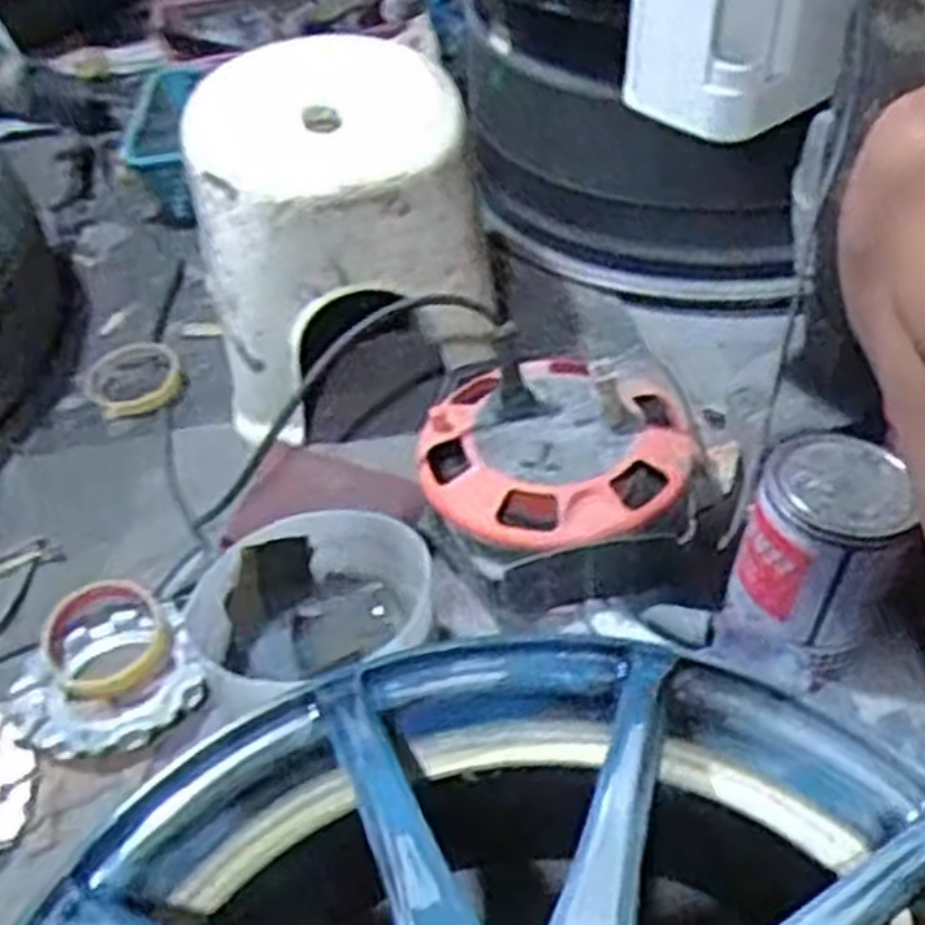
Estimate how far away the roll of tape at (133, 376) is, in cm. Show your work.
Edges: (84, 380), (184, 380)
Real size: about 9.3 cm
Size in the image = 184 - 84 = 100 px
Focal length: about 1100 px
Depth = focal length * real size / size in the image = 1100 * 9.3 / 100 = 102.3 cm
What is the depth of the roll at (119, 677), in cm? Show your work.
Edges: (40, 640), (174, 640)
Real size: about 9.6 cm
Size in the image = 174 - 40 = 134 px
Depth = focal length * real size / size in the image = 1100 * 9.6 / 134 = 78.8 cm
